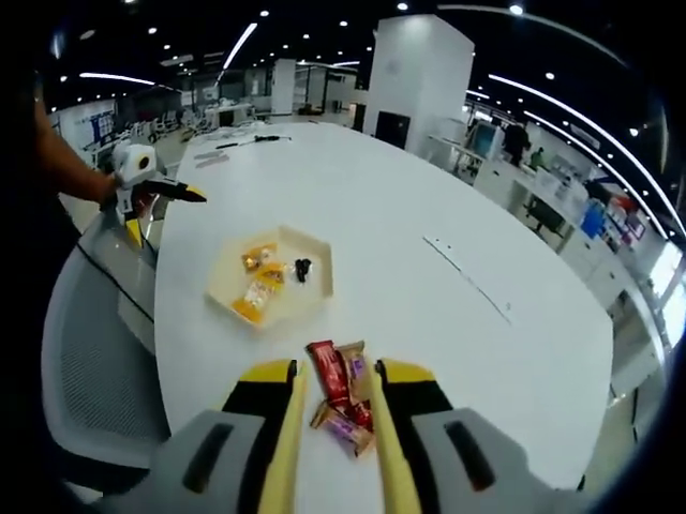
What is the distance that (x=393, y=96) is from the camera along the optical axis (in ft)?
7.773

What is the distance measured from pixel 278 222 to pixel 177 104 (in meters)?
7.081

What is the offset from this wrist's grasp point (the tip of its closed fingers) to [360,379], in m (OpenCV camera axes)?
(0.014, 0.081, 0.111)

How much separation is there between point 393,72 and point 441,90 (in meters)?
0.679

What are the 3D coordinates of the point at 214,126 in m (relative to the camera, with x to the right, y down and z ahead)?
(-2.916, -3.210, 4.012)

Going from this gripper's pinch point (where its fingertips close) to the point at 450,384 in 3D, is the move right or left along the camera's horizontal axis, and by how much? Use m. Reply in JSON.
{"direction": "right", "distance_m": 0.146}

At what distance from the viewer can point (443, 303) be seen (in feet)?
1.202

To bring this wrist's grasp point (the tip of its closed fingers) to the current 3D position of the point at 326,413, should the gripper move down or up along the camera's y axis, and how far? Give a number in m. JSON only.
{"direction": "down", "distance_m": 0.110}

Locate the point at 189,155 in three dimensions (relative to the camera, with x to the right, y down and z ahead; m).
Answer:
(-0.767, -0.551, 0.874)

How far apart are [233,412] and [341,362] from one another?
21.8 cm

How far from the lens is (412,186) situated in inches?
29.35

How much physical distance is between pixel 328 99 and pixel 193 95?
392.8cm

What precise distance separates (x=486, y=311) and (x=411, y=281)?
16.6 centimetres

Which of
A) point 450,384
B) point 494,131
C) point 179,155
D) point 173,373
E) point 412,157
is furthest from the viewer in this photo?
point 179,155

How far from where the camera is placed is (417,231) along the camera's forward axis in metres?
0.528

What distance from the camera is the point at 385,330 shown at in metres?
0.318

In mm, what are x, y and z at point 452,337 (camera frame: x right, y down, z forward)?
(182, 120, 315)

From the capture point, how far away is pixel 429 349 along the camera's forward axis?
0.298 metres

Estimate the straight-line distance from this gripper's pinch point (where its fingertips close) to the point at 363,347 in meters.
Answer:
0.169

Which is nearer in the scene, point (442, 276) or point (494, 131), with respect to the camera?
point (442, 276)

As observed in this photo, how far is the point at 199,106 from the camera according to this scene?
4.146 meters

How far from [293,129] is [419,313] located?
1521mm

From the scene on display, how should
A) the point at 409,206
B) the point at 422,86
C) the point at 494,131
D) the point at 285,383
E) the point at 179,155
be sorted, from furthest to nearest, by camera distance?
the point at 179,155 → the point at 422,86 → the point at 494,131 → the point at 409,206 → the point at 285,383

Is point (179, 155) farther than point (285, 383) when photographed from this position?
Yes

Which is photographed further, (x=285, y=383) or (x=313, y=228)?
(x=313, y=228)

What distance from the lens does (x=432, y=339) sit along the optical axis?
0.311m

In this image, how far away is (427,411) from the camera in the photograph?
62 millimetres
